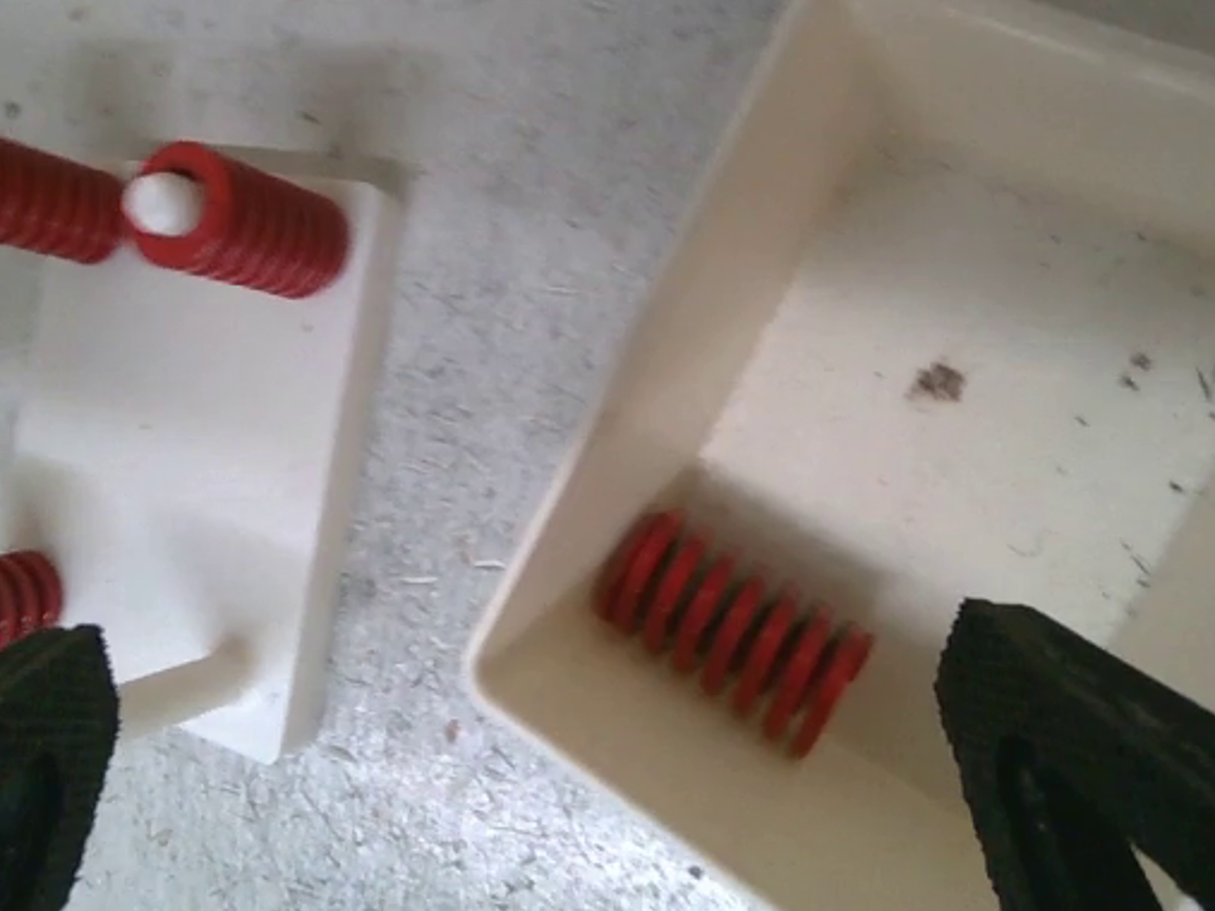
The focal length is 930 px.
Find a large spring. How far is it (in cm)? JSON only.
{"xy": [736, 636], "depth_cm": 19.1}
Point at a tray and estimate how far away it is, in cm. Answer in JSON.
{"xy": [700, 367], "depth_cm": 19.4}
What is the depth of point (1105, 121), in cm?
15.2
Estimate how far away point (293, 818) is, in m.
0.255
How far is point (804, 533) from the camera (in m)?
0.209
